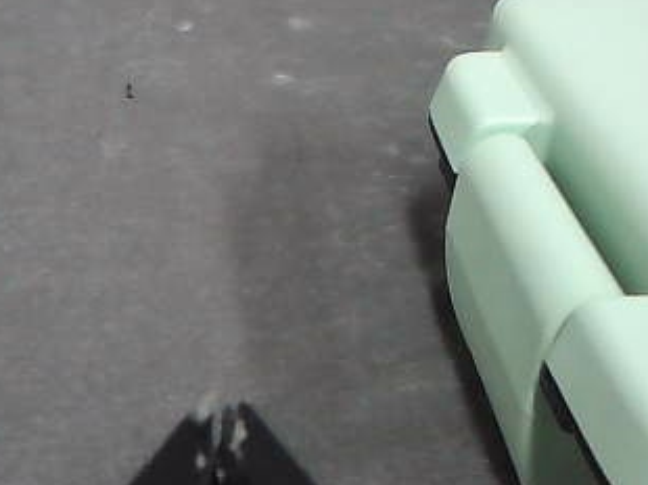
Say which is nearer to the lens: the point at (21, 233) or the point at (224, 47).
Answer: The point at (21, 233)
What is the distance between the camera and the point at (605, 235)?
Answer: 243 millimetres
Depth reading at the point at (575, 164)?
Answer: 263 millimetres
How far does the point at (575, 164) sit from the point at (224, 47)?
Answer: 274 millimetres
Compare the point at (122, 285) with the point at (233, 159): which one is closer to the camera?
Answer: The point at (122, 285)
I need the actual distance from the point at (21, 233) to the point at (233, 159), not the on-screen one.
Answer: 97 millimetres
